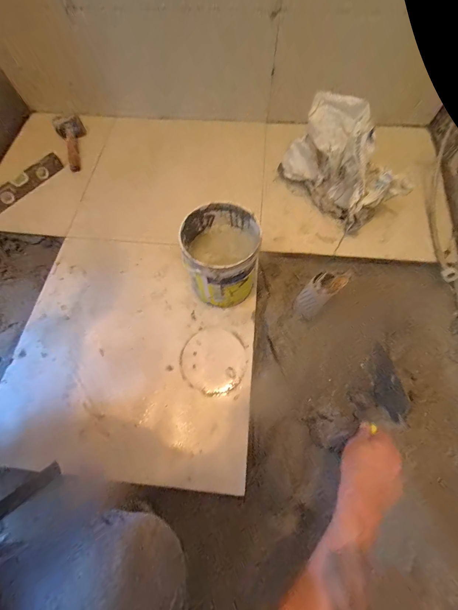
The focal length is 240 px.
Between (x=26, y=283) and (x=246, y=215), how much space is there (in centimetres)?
69.2

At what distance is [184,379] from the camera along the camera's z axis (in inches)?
22.70

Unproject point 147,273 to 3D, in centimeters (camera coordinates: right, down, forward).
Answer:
(-23.2, -8.8, 68.9)

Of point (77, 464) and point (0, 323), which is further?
point (0, 323)

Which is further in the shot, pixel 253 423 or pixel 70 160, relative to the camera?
pixel 70 160

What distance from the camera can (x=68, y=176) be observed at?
2.740 ft

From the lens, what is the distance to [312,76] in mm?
887

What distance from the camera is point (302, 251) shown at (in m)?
0.726

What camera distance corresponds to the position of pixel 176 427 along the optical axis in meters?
0.537

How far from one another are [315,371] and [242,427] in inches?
8.45

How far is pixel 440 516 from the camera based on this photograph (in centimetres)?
49.4

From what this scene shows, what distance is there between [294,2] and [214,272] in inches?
34.04

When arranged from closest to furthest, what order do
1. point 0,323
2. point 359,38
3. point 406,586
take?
point 406,586 → point 0,323 → point 359,38

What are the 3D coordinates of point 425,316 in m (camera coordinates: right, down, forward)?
(0.536, 0.031, 0.664)

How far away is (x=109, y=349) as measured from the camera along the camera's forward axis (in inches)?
24.00

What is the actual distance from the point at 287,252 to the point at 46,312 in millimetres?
686

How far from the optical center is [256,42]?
0.713m

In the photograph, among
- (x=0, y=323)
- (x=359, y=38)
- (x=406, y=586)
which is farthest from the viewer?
(x=359, y=38)

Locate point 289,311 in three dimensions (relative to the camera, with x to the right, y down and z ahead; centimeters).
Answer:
(16.3, 1.6, 65.4)

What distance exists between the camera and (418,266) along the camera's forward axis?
69.9cm

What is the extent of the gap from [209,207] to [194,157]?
54.0 centimetres

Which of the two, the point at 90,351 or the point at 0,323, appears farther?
the point at 0,323

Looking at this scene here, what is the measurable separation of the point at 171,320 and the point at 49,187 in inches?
26.38
